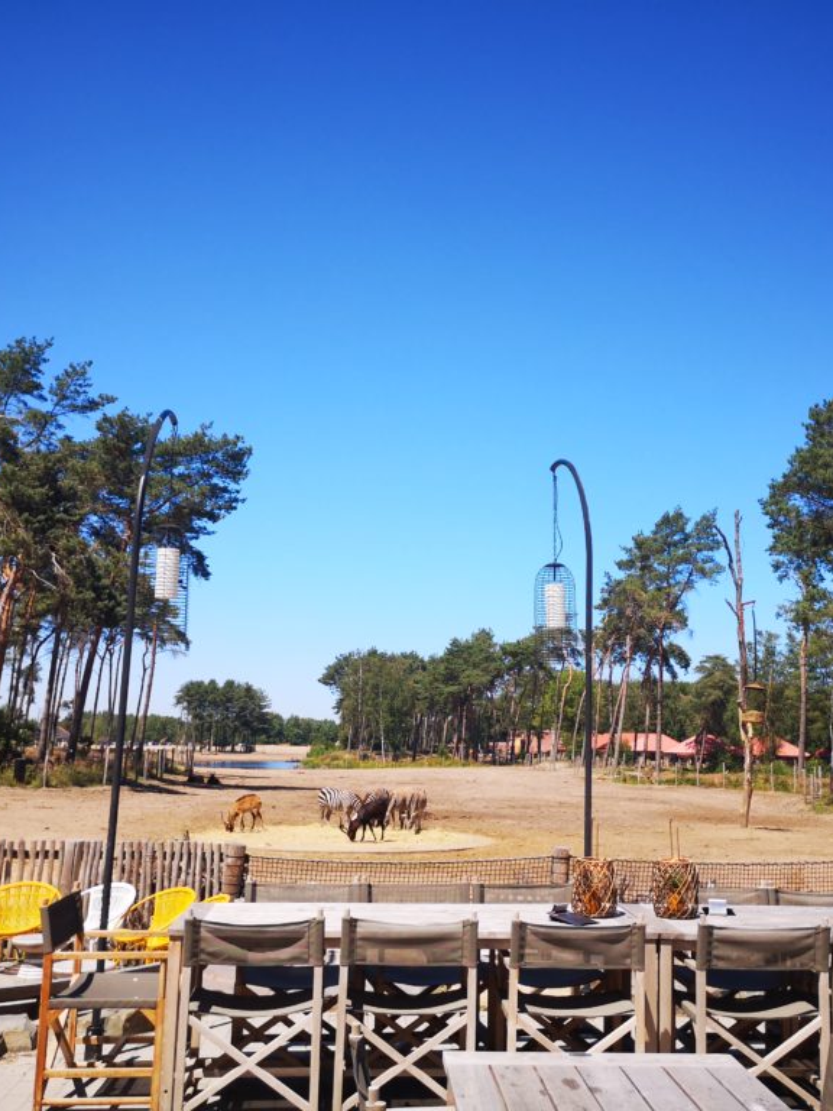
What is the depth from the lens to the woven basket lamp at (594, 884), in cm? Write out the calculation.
Edges: (593, 857), (593, 919)
True size across the view ≈ 38.8 cm
Apparent size = 919 - 857 = 62 px
Focal length ≈ 1000 px
Distance = focal length * true size / apparent size = 1000 * 38.8 / 62 = 625.8 cm
